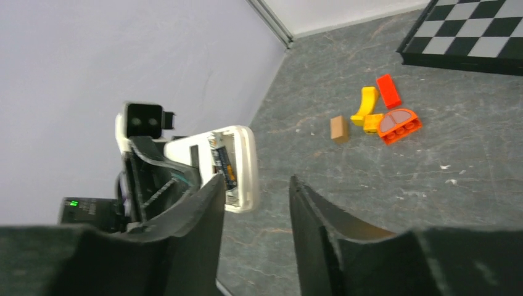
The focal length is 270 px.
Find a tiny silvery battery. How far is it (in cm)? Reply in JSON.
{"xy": [218, 150], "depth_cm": 17.1}
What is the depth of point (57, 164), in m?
0.568
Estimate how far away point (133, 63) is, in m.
0.635
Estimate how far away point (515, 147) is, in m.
0.346
